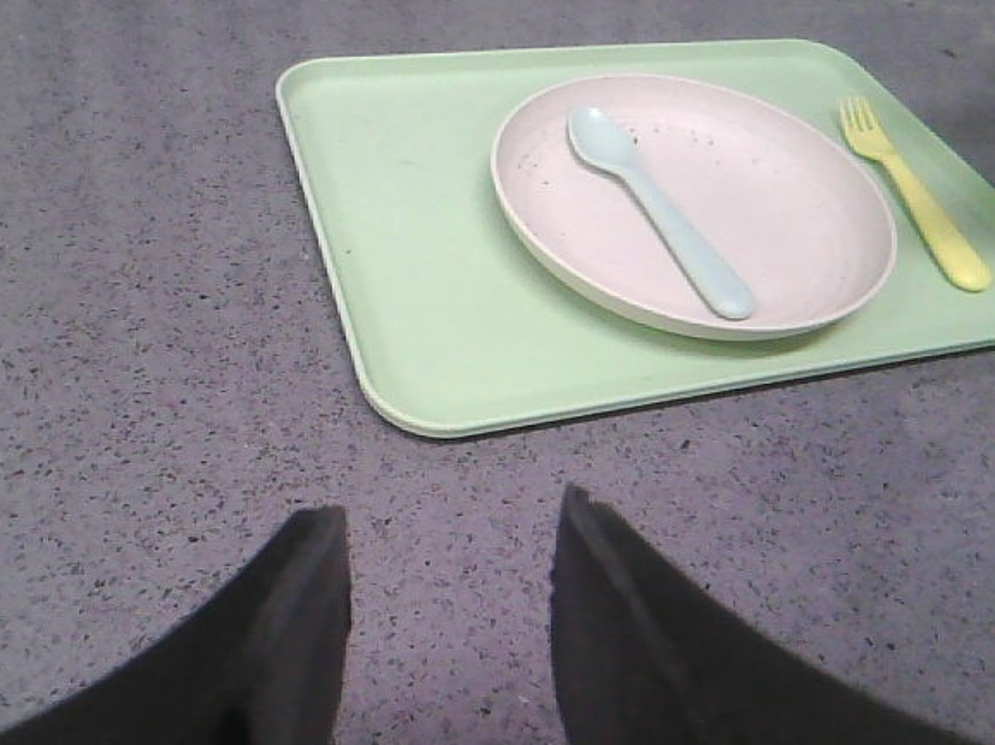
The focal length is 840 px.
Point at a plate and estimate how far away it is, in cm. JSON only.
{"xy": [777, 195], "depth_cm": 45.4}
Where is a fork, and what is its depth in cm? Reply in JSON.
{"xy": [963, 267], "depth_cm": 43.2}
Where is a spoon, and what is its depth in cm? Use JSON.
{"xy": [605, 147], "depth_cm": 45.5}
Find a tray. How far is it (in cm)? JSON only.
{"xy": [470, 341], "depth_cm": 36.6}
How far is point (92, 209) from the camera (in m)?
0.397
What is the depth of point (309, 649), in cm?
9.6
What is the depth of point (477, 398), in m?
0.346
